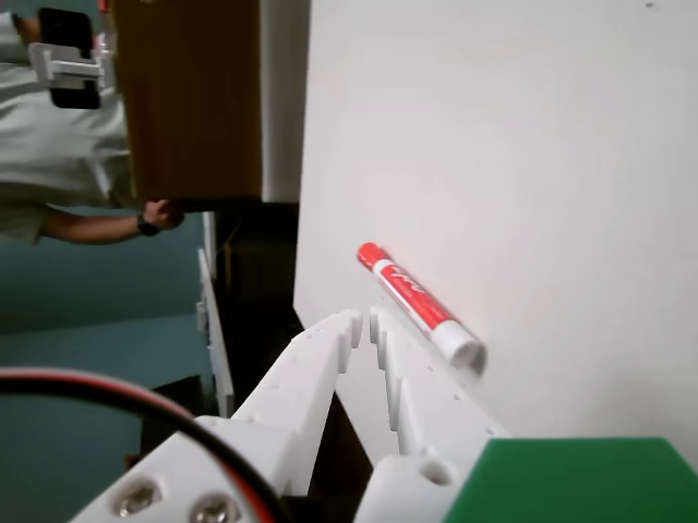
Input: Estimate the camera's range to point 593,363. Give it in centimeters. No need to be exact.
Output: 14 centimetres
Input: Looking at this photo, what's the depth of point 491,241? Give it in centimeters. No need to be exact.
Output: 18 centimetres
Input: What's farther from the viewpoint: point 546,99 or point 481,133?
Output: point 481,133
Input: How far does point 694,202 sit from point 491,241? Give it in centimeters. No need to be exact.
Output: 8 centimetres
